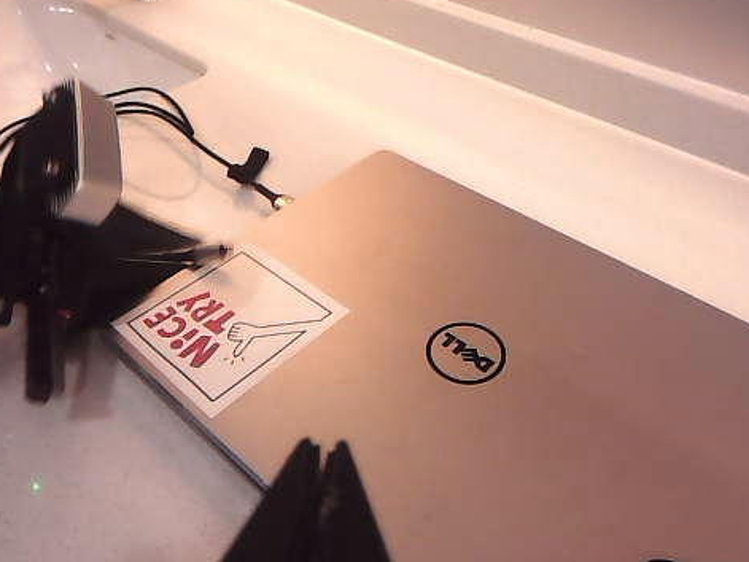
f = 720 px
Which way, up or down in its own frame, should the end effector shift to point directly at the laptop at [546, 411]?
down
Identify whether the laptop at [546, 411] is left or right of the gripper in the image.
right
